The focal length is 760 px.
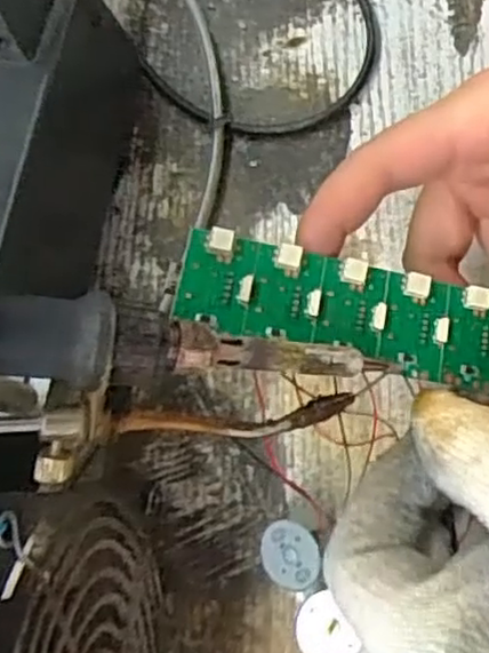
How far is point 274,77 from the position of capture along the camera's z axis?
0.325m

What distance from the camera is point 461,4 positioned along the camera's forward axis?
31.1cm

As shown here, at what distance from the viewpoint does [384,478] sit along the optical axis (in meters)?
0.212

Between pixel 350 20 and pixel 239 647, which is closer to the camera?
pixel 239 647

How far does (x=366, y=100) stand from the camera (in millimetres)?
312

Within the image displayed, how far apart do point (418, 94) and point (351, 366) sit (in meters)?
0.155

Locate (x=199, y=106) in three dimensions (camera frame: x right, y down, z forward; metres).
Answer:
(-0.020, -0.097, 0.330)

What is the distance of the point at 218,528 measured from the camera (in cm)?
29.6

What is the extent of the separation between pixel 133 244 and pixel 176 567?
0.126 meters

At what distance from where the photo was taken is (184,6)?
339mm

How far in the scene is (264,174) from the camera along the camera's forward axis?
1.043 ft

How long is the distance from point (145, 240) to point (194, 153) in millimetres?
43

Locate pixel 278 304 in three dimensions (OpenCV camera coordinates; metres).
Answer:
(0.010, -0.007, 0.220)

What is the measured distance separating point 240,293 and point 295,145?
12.3cm

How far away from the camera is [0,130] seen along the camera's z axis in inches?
10.58

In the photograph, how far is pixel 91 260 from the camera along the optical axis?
327mm

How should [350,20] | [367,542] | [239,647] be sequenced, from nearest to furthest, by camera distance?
[367,542] → [239,647] → [350,20]

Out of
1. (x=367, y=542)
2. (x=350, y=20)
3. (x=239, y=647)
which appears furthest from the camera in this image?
(x=350, y=20)

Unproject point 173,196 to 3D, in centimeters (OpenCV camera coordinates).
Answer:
(-2.9, -5.6, 32.5)

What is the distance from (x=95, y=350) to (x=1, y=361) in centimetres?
1.9

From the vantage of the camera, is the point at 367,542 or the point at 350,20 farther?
the point at 350,20

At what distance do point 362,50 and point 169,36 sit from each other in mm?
89
